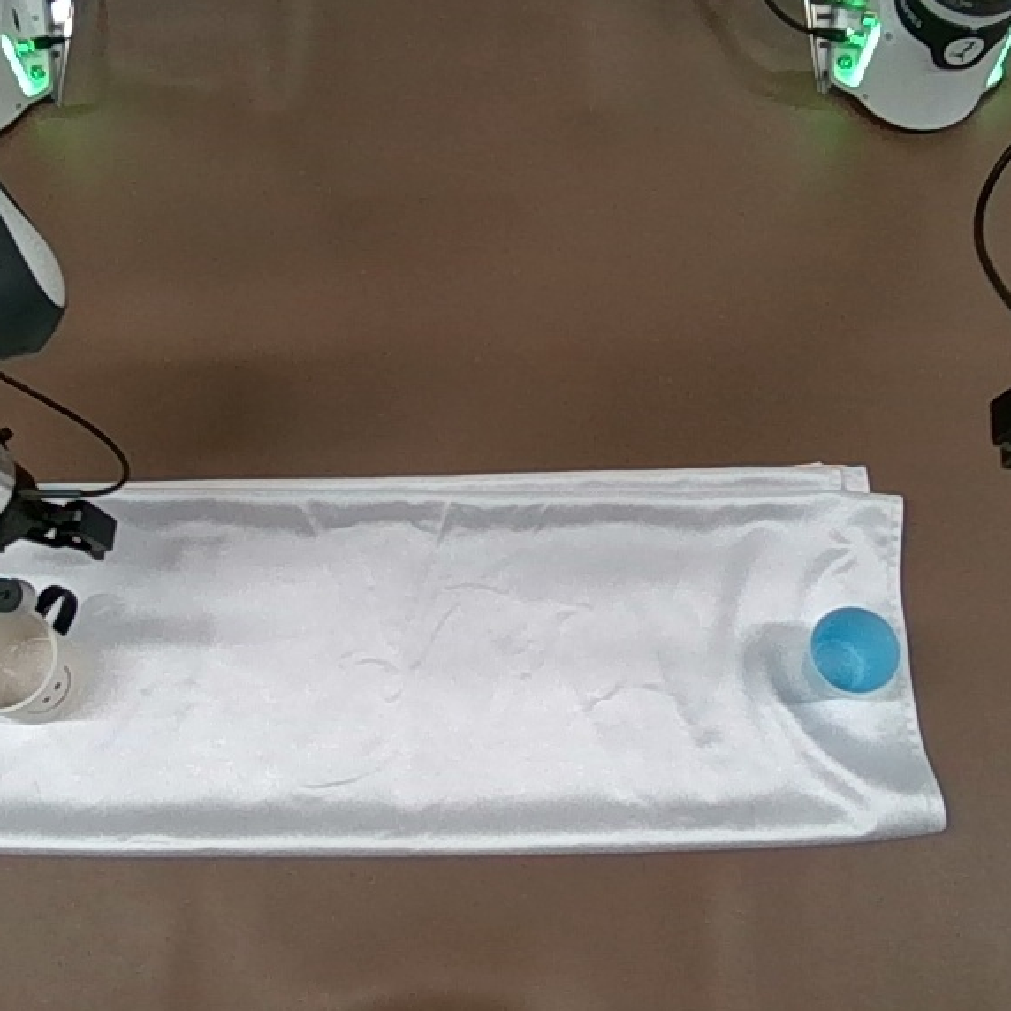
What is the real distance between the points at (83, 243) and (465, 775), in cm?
68.2
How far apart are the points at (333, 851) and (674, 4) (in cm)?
98.3
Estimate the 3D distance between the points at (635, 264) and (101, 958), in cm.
82.9
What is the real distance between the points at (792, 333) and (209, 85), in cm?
68.2
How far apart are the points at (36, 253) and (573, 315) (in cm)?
58.3
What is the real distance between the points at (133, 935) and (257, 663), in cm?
25.2
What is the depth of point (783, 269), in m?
1.199
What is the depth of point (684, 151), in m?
1.251
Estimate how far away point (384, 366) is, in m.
1.167
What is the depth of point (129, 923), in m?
0.998
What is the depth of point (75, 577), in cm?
110.2
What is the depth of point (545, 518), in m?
1.097
